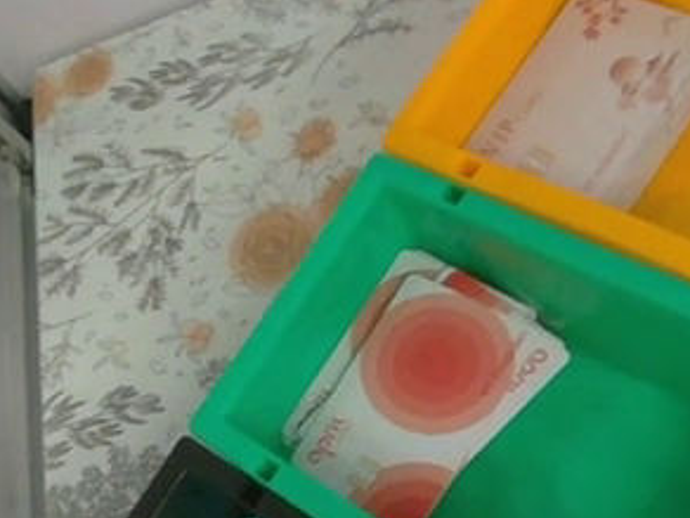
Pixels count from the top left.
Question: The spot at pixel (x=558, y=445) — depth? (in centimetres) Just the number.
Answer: 39.2

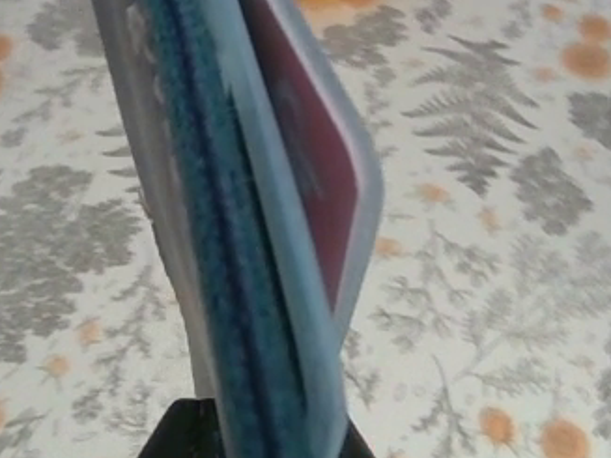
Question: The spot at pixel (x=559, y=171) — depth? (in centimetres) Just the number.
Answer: 60.1

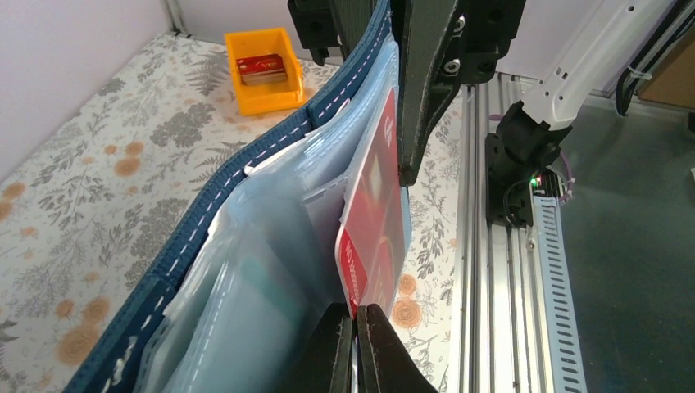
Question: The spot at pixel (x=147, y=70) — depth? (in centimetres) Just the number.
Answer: 72.6

